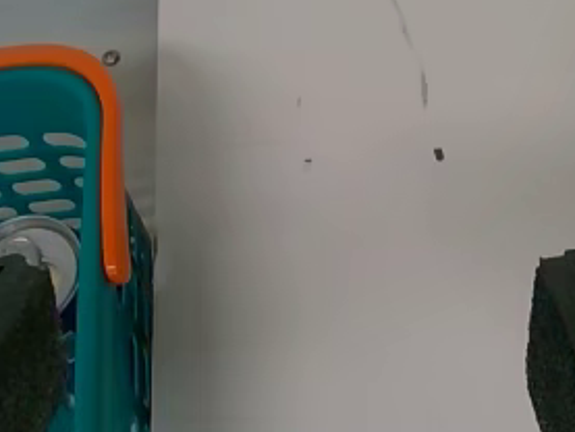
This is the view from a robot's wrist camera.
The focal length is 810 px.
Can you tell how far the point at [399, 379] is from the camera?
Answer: 31.4 cm
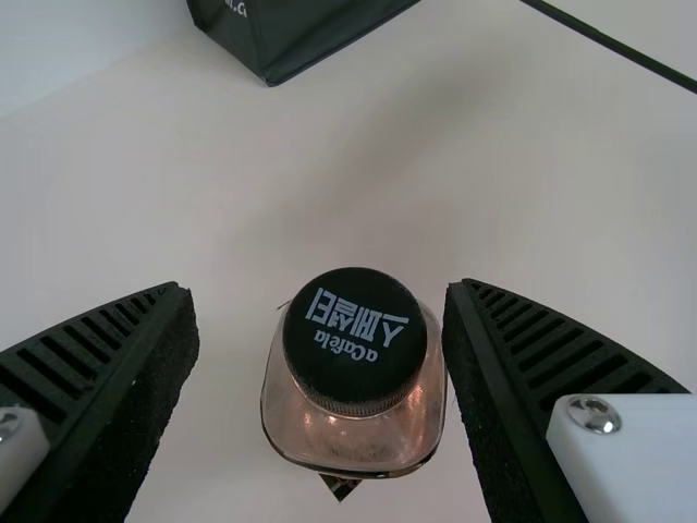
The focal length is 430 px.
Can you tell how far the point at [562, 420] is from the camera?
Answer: 6.6 cm
